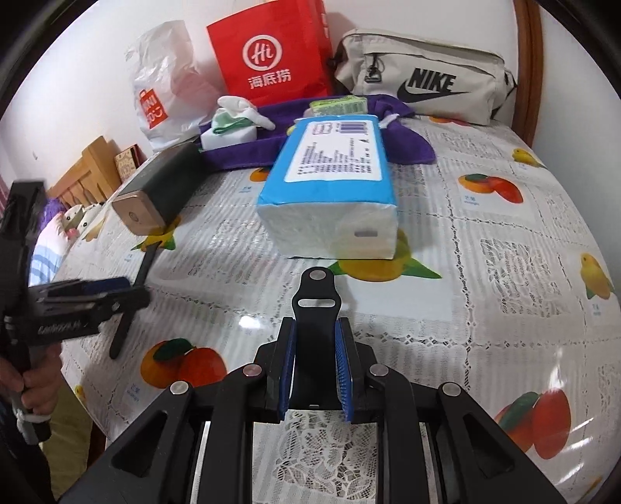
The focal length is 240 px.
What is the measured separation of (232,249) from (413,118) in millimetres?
383

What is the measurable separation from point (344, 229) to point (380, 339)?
7.2 centimetres

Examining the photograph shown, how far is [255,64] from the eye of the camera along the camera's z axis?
351mm

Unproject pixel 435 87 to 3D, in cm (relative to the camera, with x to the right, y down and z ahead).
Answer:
(21.5, -31.7, 30.2)

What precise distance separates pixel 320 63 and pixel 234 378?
19.78 inches

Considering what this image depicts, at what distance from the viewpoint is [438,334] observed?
129 millimetres

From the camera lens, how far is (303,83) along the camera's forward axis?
37.6 centimetres

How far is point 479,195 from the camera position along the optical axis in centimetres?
19.9

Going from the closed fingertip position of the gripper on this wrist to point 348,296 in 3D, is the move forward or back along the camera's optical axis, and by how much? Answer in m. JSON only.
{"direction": "forward", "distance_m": 0.027}

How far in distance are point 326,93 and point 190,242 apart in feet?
1.291

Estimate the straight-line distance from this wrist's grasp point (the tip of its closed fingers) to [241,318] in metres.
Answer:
0.060

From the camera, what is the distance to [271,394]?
0.069m

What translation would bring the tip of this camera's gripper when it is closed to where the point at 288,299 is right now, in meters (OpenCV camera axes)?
(-0.019, -0.012, 0.033)

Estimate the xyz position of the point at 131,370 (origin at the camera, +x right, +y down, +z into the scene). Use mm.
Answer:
(-153, 89, 139)

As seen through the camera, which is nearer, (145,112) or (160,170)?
(160,170)

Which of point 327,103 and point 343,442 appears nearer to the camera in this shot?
point 343,442

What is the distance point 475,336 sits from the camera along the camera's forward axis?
0.400 feet

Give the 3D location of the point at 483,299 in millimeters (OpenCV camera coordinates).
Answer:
(117, 25, 136)

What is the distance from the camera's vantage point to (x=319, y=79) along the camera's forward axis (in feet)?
1.203

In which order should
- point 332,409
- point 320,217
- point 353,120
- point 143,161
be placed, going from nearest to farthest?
point 332,409 < point 320,217 < point 353,120 < point 143,161

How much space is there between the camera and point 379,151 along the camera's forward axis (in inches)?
6.41

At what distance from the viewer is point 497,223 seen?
0.173m

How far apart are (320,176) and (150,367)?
19.1 cm

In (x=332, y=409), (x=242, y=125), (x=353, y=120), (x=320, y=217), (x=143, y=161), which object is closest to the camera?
(x=332, y=409)

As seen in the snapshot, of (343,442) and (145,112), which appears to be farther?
(145,112)

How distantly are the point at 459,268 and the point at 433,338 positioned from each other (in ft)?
0.199

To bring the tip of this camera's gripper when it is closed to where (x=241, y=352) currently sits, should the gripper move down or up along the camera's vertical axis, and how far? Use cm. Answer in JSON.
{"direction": "down", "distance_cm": 2.2}
